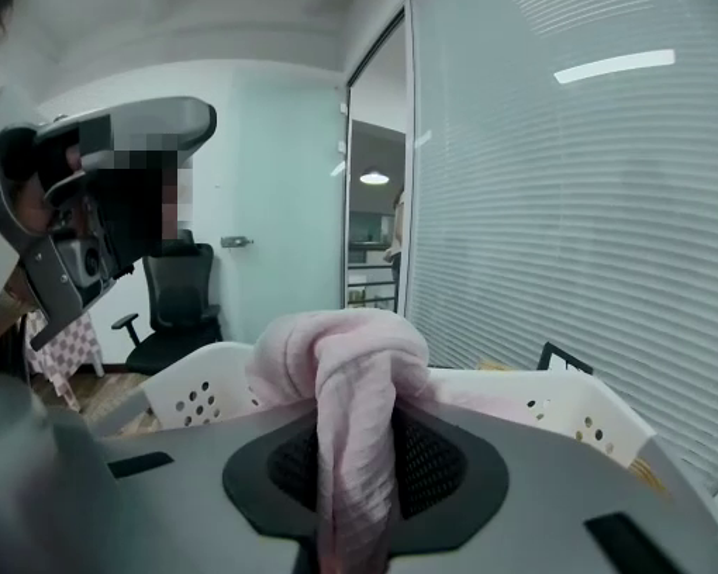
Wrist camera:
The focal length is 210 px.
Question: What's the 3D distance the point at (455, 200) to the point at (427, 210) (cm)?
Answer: 14 centimetres

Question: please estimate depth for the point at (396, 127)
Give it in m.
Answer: 1.54 metres

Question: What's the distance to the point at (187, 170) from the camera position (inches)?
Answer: 46 inches

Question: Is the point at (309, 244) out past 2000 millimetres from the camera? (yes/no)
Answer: no

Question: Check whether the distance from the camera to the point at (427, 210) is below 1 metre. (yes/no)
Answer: yes

